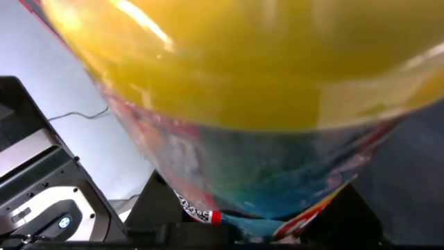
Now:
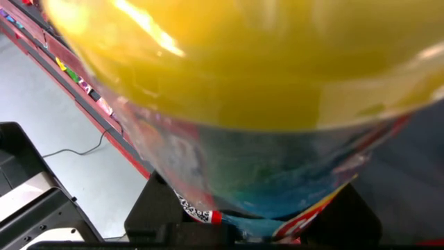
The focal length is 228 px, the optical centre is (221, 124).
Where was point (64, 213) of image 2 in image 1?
[66, 172]
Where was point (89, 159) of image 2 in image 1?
[97, 123]
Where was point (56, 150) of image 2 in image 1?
[64, 112]
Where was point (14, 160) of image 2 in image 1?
[13, 114]
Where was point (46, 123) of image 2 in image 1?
[53, 85]
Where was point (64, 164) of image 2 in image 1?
[72, 127]
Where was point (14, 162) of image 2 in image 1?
[13, 117]
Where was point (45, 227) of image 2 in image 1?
[47, 184]
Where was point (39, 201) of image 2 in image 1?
[40, 158]
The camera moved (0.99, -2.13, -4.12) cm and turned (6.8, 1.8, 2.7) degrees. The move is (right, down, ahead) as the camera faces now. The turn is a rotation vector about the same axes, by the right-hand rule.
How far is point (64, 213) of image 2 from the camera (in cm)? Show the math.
In image 1: (66, 172)
Lens distortion: small
Corrected for the turn = (66, 172) rotated by (-6.8, -1.8, -2.7) degrees = (53, 211)
Shift in x = 53 - 64 = -11 px
Pixels from centre = 53 - 221 = -168 px
Depth = (focal length × move right - pixels from centre × move ahead) / shift = (228 × 0.99 - (-168) × (-4.12)) / (-11) = (225.72 - 692.16) / (-11) = -466.44 / (-11) = 42.4 cm
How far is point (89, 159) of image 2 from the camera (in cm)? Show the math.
In image 1: (97, 123)
Lens distortion: small
Corrected for the turn = (97, 123) rotated by (-6.8, -1.8, -2.7) degrees = (87, 157)
Shift in x = 87 - 89 = -2 px, too small to triangulate
Depth by eye ≈ 137.5 cm
